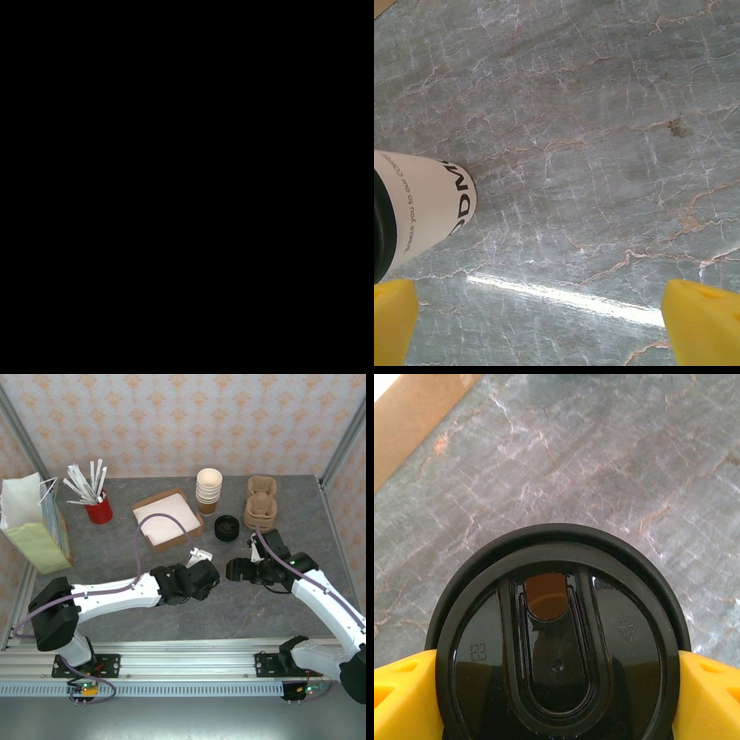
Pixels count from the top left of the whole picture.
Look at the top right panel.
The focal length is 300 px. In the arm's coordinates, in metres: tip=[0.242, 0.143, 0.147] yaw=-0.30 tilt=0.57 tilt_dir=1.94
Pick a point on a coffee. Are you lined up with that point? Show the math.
Coffee: at (405, 210)
Where the gripper would land: (607, 226)
Error right in the image ≈ -0.091 m
Error up in the image ≈ 0.019 m
Image right, in the arm's axes = (cos(yaw), sin(yaw)) = (cos(-0.30), sin(-0.30)) = (0.955, -0.296)
Image up, in the arm's axes = (-sin(yaw), cos(yaw)) = (0.296, 0.955)
Move = error right * image right + error up * image up = -0.091 * (0.955, -0.296) + 0.019 * (0.296, 0.955) = (-0.081, 0.045) m
Target = tip + move = (0.242, 0.143) + (-0.081, 0.045) = (0.161, 0.188) m
Distance to move = sqrt((-0.081)^2 + 0.045^2) = 0.093 m
Lined up (within 0.02 m)? 0.093 >= 0.02, so no
